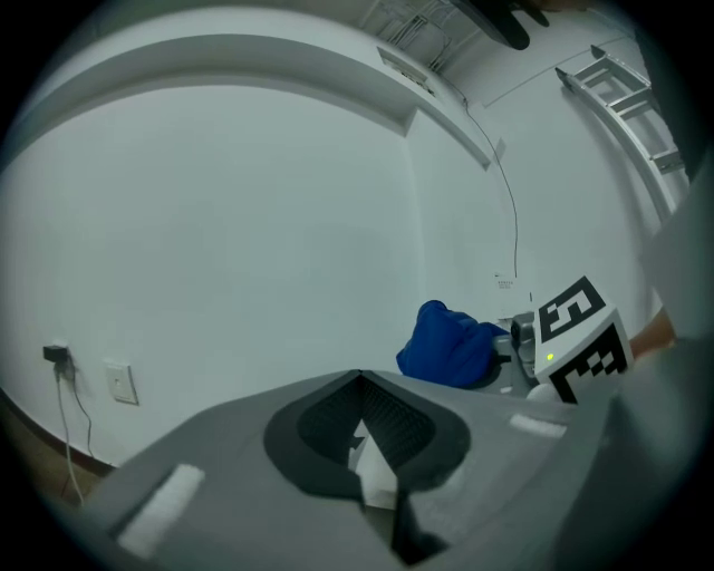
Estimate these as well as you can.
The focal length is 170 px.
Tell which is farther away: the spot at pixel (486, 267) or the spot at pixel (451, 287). spot at pixel (486, 267)
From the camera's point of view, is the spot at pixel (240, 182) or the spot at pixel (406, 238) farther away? spot at pixel (406, 238)
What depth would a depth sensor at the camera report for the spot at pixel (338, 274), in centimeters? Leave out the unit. 42.2
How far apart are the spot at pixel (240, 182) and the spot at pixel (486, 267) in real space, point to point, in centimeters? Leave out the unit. 90.7
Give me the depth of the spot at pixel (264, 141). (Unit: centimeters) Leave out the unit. 35.7
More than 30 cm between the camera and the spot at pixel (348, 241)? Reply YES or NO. YES
